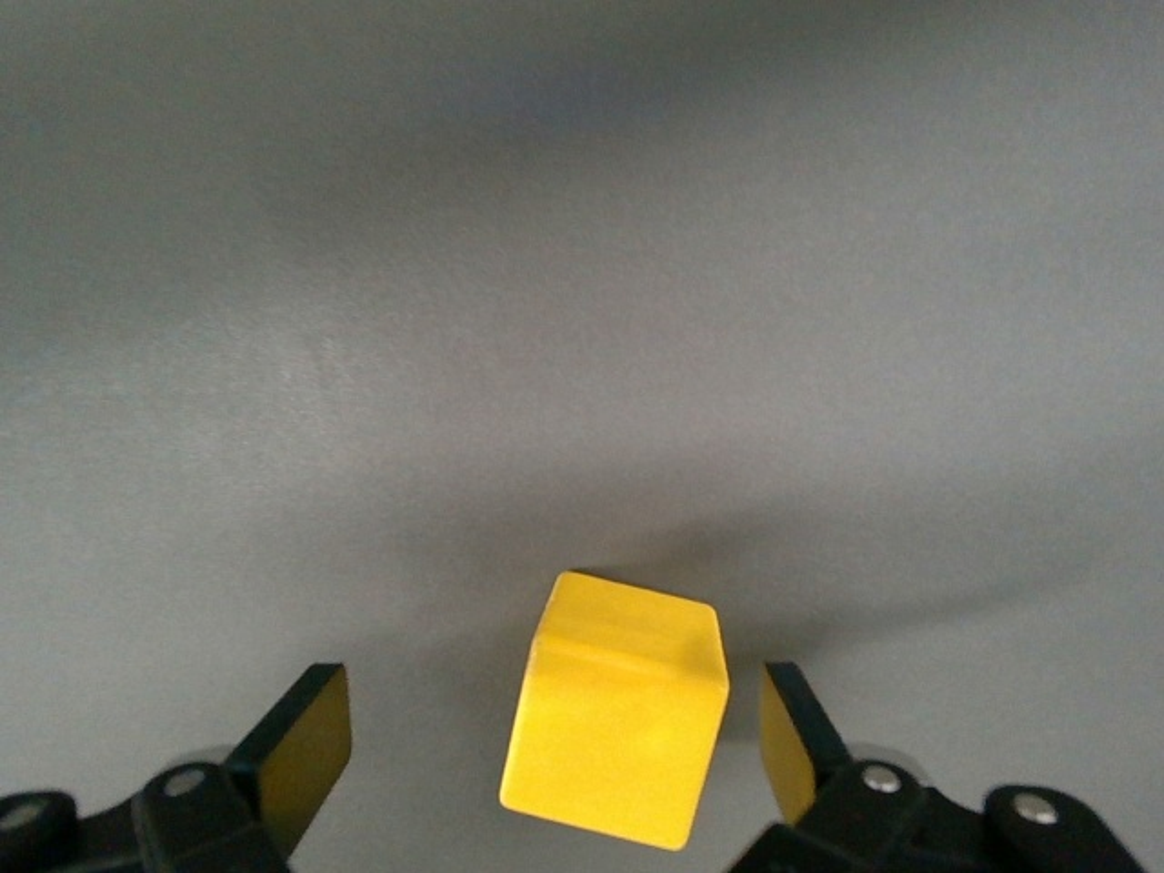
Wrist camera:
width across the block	2 inches
